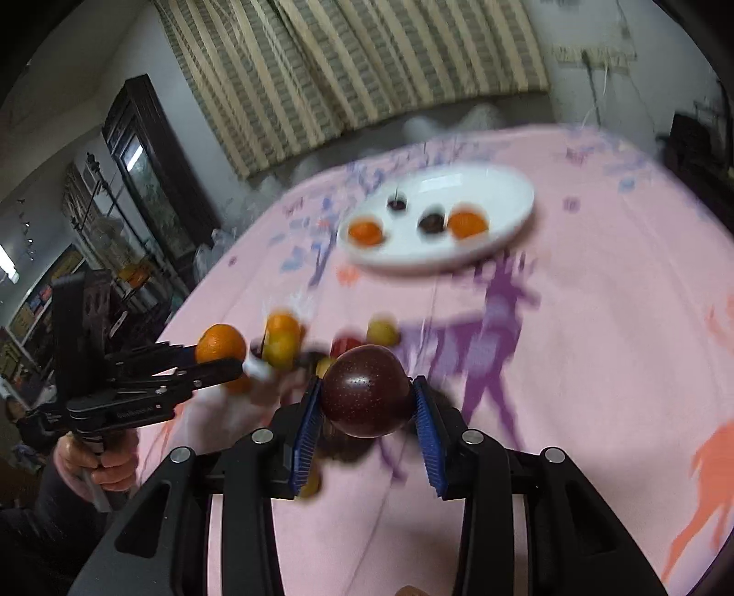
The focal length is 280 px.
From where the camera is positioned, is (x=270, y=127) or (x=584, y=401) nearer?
(x=584, y=401)

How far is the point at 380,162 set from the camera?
626 millimetres

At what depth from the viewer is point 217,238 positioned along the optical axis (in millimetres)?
1191

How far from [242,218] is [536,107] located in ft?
4.522

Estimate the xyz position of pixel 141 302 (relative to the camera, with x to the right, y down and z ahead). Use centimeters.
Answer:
(-271.5, -11.5, 256.3)

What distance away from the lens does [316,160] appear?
1129 millimetres

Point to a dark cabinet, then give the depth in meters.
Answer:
(152, 183), 1.183 meters

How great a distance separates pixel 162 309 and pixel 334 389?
3059 millimetres

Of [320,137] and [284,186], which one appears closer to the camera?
[320,137]

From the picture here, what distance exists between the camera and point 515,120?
76.9 centimetres

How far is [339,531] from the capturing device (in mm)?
136

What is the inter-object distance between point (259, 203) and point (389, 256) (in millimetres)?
1234

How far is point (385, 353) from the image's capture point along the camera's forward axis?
0.112 metres

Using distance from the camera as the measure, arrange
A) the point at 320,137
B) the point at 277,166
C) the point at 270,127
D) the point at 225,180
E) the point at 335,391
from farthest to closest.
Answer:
the point at 225,180 > the point at 277,166 > the point at 270,127 > the point at 320,137 > the point at 335,391

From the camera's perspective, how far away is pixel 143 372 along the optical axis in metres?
0.184

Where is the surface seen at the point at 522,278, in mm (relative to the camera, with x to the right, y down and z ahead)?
(136, -29, 223)

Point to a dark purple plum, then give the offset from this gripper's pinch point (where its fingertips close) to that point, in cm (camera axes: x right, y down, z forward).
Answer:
[364, 398], offset (-0.3, -0.4, -2.7)

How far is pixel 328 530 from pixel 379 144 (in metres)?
1.204

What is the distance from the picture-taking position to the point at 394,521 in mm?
131
